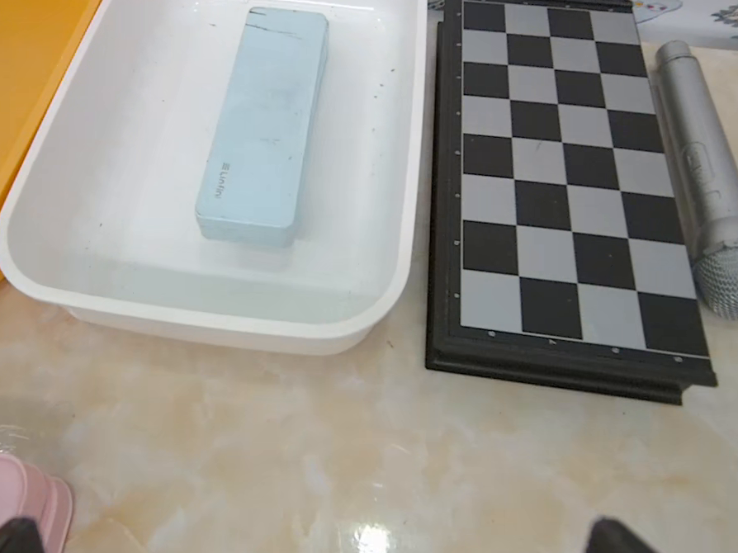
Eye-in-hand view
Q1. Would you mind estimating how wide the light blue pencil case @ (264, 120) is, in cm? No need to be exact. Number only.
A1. 6

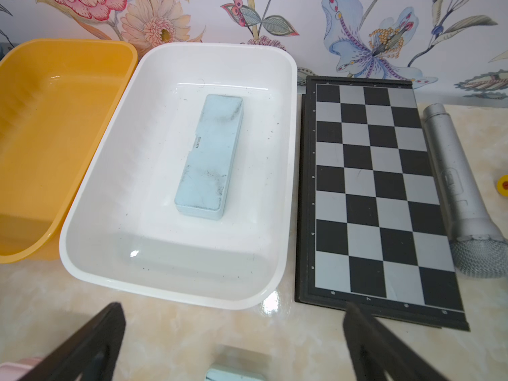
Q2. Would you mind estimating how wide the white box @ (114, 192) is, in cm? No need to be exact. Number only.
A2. 25

